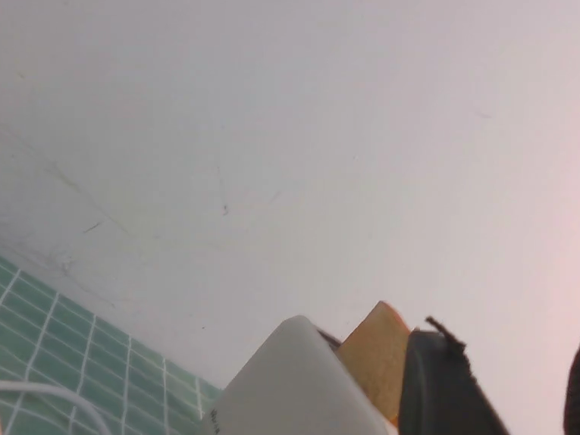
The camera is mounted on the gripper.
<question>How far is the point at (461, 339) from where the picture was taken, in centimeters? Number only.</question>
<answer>89.8</answer>
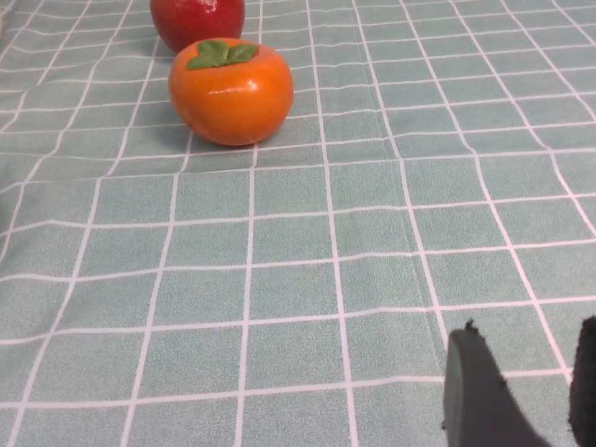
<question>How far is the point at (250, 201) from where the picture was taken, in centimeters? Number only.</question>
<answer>35.1</answer>
